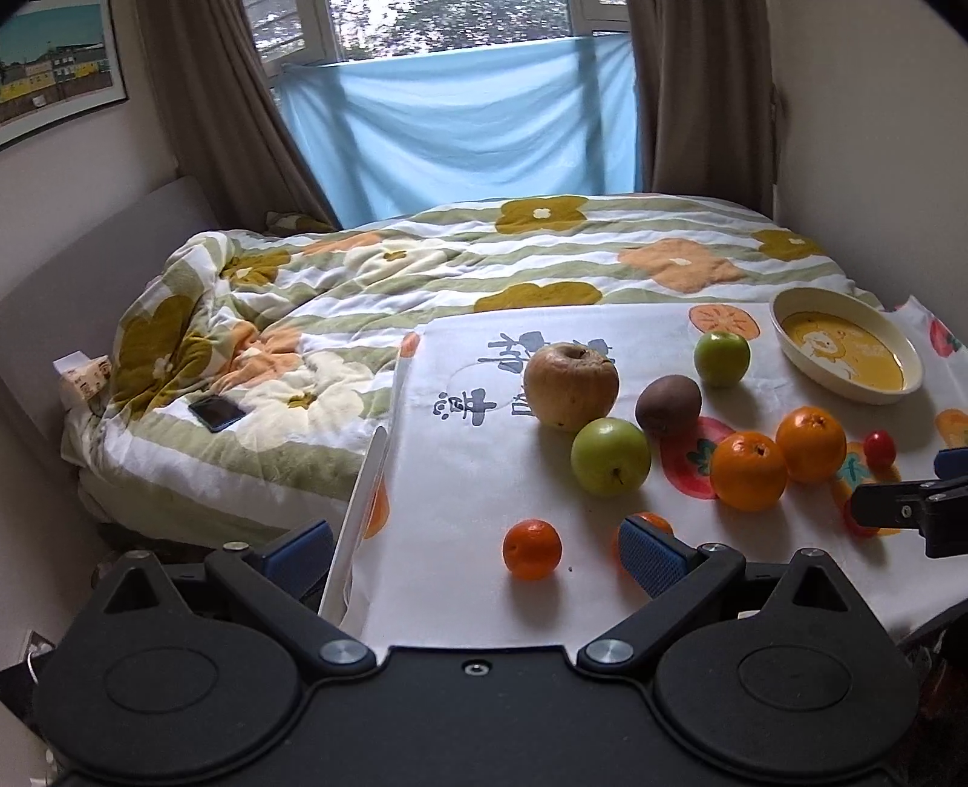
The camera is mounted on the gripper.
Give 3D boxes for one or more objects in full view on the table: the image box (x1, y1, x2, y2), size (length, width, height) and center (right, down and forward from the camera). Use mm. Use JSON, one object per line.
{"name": "large orange", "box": [710, 432, 788, 512], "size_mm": [53, 44, 45], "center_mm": [180, 58, 270]}
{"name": "large orange", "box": [502, 519, 562, 581], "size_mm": [34, 28, 31], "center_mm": [30, 98, 262]}
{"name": "green apple", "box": [571, 417, 652, 496], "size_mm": [51, 40, 46], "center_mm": [86, 50, 297]}

